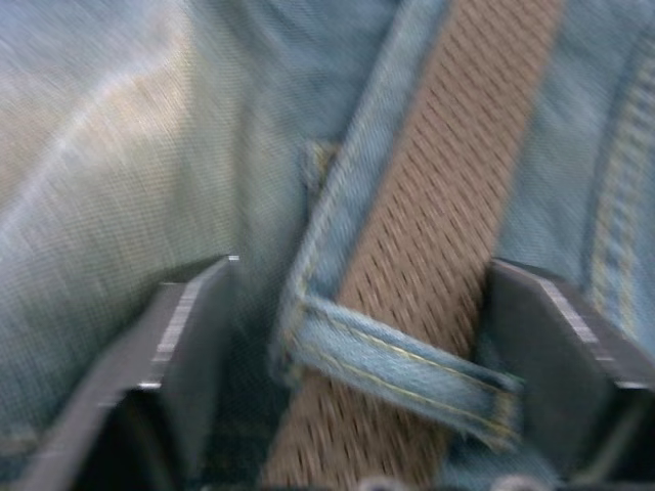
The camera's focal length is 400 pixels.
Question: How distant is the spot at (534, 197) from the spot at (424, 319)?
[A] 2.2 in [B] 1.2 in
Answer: A

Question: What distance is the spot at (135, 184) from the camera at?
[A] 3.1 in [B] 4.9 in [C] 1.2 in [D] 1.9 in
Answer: A

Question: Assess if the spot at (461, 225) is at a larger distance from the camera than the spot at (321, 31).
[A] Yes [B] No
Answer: B

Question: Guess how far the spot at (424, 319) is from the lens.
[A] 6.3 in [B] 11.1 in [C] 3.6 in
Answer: C

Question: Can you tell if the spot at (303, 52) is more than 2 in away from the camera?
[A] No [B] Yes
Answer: B

